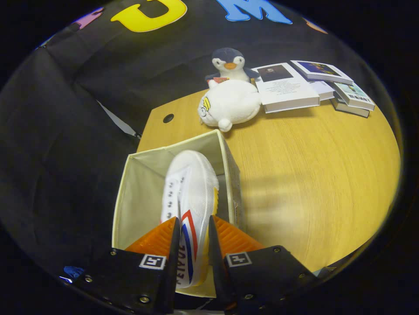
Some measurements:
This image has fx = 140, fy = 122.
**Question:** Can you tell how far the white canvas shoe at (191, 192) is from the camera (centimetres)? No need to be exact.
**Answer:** I'd estimate 15 cm.

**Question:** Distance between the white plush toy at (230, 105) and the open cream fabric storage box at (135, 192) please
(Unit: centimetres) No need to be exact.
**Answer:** It's about 32 cm.

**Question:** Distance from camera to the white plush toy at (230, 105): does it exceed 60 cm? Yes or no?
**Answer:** No.

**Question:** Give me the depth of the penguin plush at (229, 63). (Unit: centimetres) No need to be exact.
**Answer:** It's about 34 cm away.

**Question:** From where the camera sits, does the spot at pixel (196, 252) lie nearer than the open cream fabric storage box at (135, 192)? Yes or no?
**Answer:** Yes.

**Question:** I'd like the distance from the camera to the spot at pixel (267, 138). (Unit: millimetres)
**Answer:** About 359 mm from the camera.

